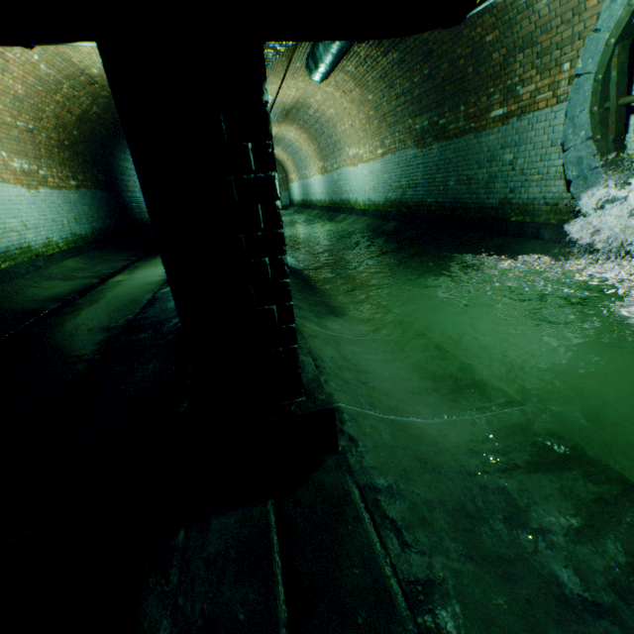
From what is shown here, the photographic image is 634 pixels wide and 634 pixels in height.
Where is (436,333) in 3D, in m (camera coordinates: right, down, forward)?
(1.30, 0.18, 3.44)

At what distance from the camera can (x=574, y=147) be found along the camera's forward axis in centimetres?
418

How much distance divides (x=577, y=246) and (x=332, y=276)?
3.57 meters

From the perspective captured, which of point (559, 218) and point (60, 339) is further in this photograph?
point (559, 218)

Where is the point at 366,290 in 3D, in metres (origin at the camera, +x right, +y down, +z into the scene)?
(0.78, -0.42, 5.07)

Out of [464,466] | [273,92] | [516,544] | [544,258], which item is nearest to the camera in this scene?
[516,544]

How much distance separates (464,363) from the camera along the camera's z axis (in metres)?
2.62

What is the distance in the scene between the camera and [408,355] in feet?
9.11

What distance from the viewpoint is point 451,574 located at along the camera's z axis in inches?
38.5

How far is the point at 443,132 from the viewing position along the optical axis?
7.02 metres

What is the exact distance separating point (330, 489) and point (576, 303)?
12.1 feet

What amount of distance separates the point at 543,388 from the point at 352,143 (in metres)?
12.0

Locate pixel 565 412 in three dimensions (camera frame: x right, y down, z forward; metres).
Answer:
(1.69, 0.65, 2.15)

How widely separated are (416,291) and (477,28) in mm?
4579

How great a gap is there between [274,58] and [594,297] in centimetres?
875

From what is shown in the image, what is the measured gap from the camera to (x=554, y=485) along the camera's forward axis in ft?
4.96

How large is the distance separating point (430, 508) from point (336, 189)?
1560 centimetres

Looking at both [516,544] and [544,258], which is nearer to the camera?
[516,544]

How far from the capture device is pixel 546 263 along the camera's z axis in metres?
4.55

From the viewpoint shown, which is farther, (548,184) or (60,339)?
(548,184)

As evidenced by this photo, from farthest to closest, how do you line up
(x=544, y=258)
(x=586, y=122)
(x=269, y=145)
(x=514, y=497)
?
(x=544, y=258) > (x=586, y=122) > (x=514, y=497) > (x=269, y=145)

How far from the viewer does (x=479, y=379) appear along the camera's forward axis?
7.79 ft

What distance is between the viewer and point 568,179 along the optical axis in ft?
14.2
